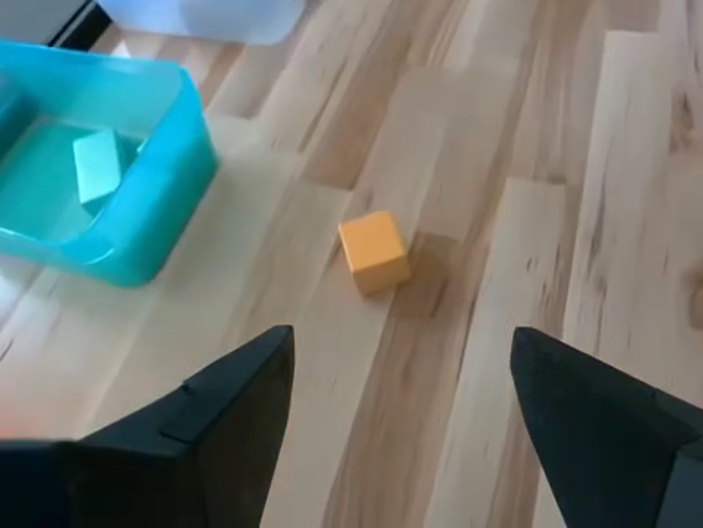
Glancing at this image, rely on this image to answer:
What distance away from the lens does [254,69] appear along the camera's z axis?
0.370 meters

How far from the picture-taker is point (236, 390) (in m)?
0.072

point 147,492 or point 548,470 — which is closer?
point 147,492

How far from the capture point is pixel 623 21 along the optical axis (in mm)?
331

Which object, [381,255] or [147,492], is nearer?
[147,492]

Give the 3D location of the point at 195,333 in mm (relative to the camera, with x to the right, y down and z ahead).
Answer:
(-88, 39, 271)

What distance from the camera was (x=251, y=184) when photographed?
0.316 m

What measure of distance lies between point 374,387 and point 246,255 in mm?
113

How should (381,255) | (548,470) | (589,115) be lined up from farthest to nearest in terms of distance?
(589,115), (381,255), (548,470)

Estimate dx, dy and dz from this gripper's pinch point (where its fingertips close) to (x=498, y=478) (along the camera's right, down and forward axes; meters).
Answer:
(0.053, 0.078, 0.103)

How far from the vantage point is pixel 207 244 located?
29.9cm

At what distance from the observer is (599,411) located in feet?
0.241

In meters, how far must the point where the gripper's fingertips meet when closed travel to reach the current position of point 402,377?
0.137

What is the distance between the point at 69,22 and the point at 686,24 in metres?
0.487

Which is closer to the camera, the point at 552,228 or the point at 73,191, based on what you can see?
the point at 552,228

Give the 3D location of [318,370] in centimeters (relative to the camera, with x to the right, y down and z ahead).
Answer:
(-1.7, 5.6, 25.0)

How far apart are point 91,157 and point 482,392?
0.291 meters

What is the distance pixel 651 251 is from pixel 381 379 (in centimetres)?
16.0

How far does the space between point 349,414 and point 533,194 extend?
0.164 meters

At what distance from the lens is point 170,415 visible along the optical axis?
0.065 metres

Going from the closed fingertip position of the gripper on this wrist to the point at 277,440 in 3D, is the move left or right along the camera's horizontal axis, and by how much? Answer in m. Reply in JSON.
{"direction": "left", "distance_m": 0.028}

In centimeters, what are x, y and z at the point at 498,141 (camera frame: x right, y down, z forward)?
(9.4, -7.8, 29.9)

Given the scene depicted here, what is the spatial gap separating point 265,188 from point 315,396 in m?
0.141

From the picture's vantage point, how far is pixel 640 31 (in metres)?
0.324

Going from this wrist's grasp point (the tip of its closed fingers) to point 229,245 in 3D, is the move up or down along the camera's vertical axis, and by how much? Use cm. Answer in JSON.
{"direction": "up", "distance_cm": 3.1}

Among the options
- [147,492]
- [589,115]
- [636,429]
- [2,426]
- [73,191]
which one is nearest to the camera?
[147,492]

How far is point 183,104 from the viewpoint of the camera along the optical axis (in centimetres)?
27.6
